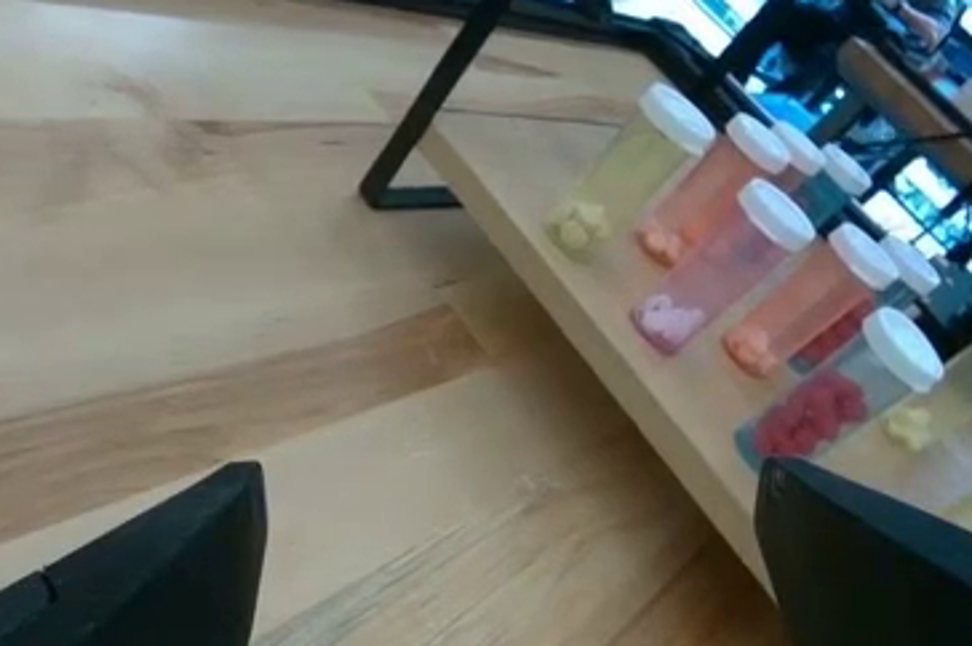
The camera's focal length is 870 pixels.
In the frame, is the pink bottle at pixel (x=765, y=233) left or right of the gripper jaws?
Right.
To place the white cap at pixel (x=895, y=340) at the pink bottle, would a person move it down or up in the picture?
Up.
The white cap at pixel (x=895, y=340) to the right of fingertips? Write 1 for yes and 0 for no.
1
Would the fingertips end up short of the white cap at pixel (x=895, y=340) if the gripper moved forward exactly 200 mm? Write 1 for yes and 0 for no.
0
